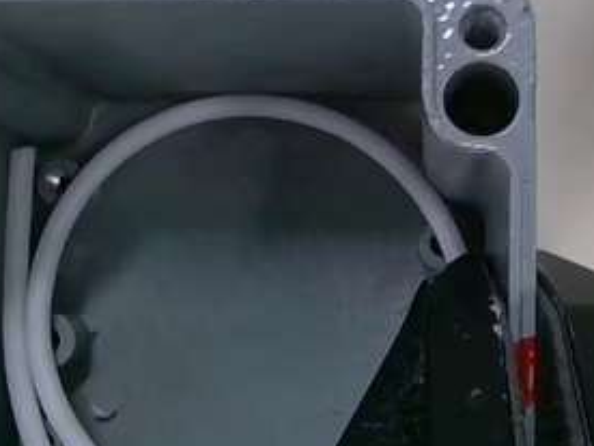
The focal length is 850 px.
The vector from the surface at x=332, y=115 to the surface at x=248, y=102 has a length of one centimetre.
The depth of the surface at x=248, y=102 is eleven centimetres.
The camera sees the surface at x=308, y=98 at a depth of eleven centimetres.
Measured from the camera, the surface at x=11, y=136 is eleven centimetres away.
In this image, the depth of the surface at x=332, y=214 is roughly eleven centimetres.
The camera is separated from the surface at x=276, y=421 by eleven centimetres.
Measured from the camera, the surface at x=332, y=115 is eleven centimetres away.
